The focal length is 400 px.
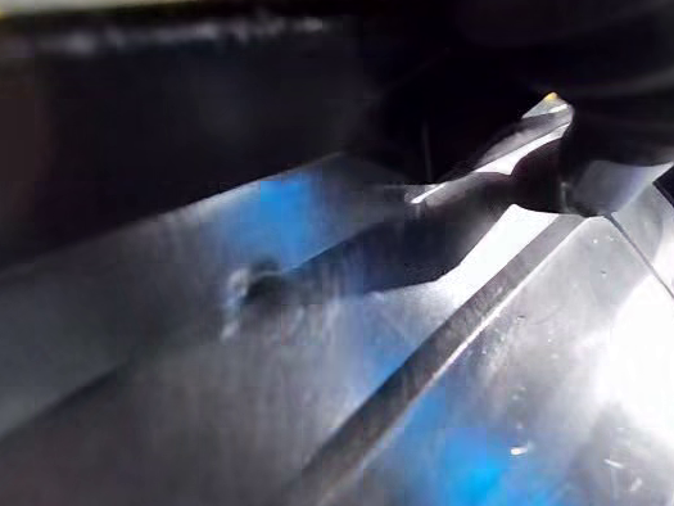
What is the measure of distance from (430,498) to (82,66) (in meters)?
0.10

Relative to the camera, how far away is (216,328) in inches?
3.41

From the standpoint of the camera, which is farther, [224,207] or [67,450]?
[224,207]

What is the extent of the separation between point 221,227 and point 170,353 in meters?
0.03

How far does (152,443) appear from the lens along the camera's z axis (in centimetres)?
7.2

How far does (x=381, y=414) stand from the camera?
0.293ft

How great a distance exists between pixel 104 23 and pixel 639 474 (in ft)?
0.49

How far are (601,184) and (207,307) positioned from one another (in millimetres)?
88

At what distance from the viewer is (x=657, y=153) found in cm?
7.0

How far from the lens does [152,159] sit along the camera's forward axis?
0.237 ft

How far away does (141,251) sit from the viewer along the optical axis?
0.08 metres

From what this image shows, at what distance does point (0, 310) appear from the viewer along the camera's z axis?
6.9 cm

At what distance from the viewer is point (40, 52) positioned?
0.137 feet

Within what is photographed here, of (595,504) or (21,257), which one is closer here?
(21,257)

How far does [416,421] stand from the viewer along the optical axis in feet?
0.30

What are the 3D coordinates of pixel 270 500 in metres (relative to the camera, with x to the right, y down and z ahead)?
(-0.012, 0.046, 0.075)

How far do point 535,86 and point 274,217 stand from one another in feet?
0.20

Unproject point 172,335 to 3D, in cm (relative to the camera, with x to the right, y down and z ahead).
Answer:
(-3.2, 1.6, 8.1)

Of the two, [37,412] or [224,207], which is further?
[224,207]

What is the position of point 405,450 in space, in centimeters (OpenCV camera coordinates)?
(1.5, 4.3, 8.6)
